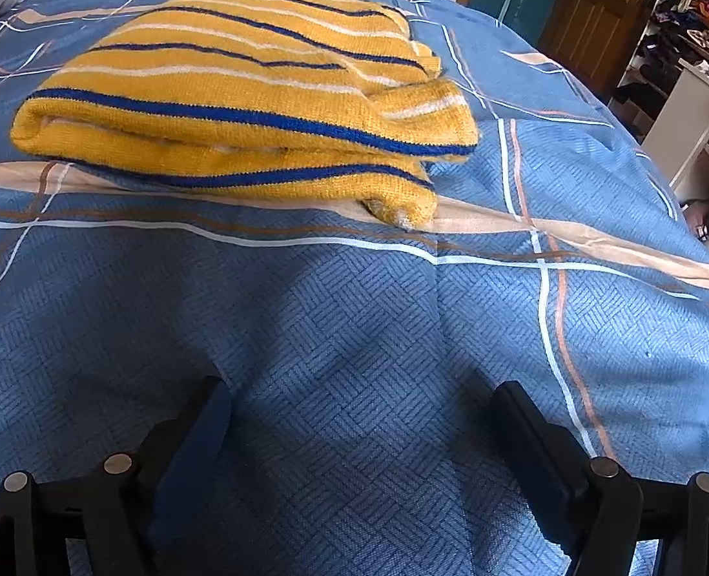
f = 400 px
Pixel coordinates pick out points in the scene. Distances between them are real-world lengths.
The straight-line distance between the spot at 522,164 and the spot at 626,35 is 102.0 inches.
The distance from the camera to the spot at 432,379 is 4.8 inches.
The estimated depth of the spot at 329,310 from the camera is 5.2 inches.
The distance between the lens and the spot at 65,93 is 4.6 inches.
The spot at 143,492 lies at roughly 2.5 inches from the camera.
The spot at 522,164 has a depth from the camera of 7.8 inches.
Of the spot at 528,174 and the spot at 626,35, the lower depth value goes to the spot at 528,174.
